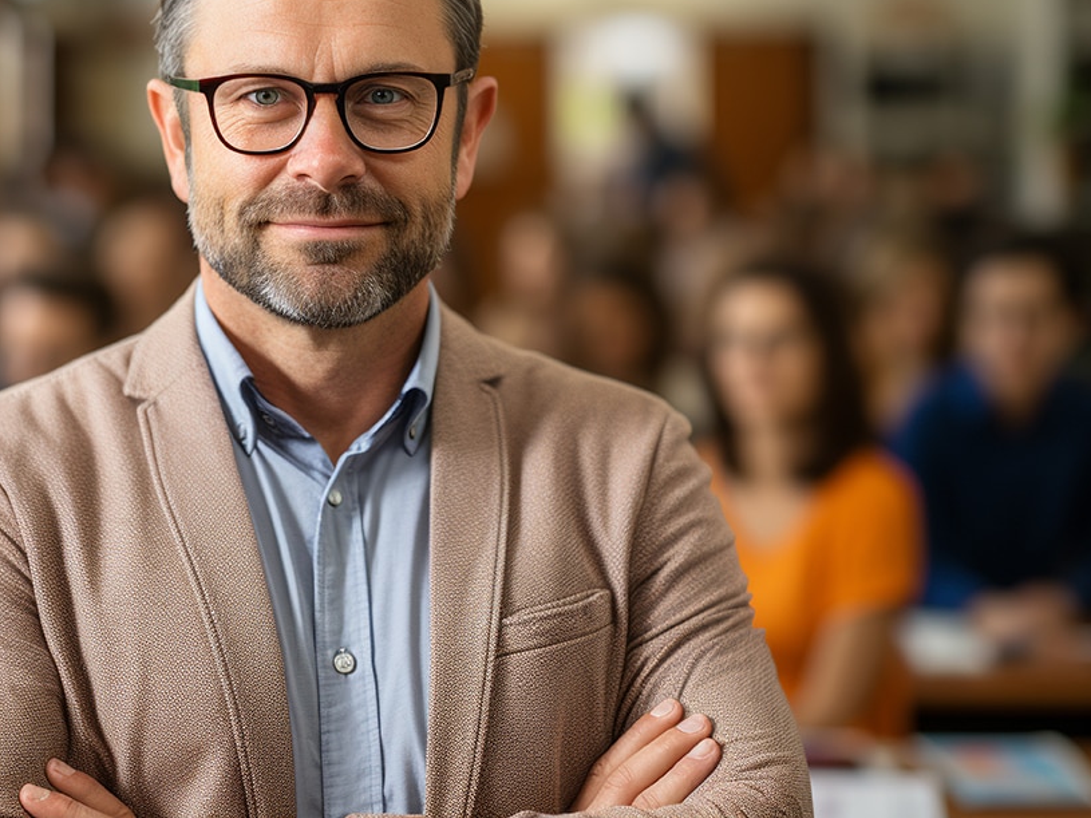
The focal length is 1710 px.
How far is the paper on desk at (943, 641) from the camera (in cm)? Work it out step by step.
Edge pixels: (900, 644), (995, 644)
True size: about 18.4 cm
Size in pixels = 995 - 900 = 95 px
Distance = focal length * true size / size in pixels = 1710 * 18.4 / 95 = 331.2 cm
